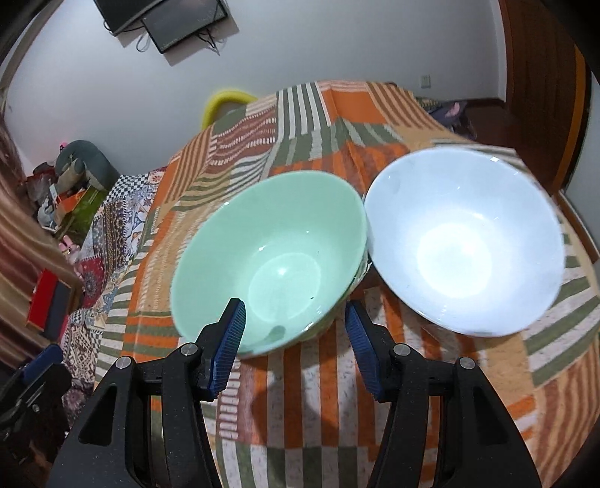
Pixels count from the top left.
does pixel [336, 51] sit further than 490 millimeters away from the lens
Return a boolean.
True

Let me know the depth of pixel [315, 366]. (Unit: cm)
13.6

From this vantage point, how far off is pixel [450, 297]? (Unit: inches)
5.1

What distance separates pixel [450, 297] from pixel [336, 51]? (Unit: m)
1.375

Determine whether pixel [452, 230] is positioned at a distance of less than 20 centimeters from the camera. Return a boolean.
True

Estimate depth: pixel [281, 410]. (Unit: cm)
12.5

